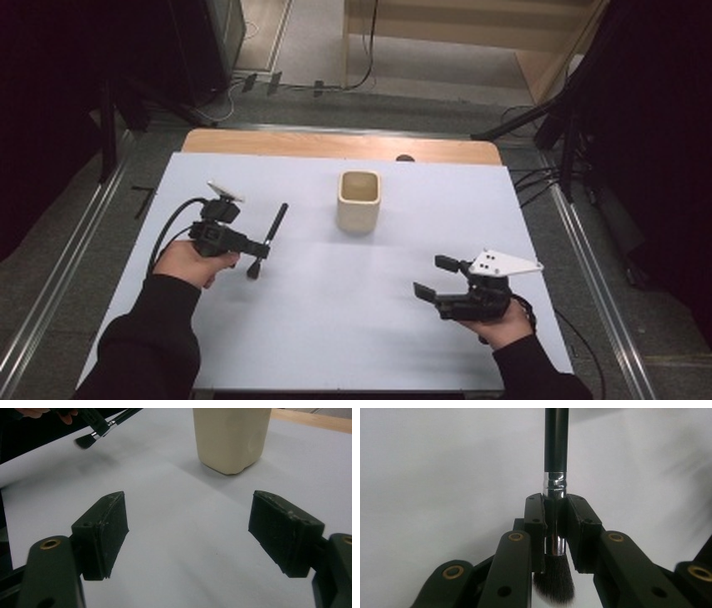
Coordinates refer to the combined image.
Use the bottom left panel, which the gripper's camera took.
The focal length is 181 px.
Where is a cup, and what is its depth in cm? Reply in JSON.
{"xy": [230, 436], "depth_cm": 22.3}
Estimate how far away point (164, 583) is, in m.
0.179
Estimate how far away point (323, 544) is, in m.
0.073
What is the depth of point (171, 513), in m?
0.241
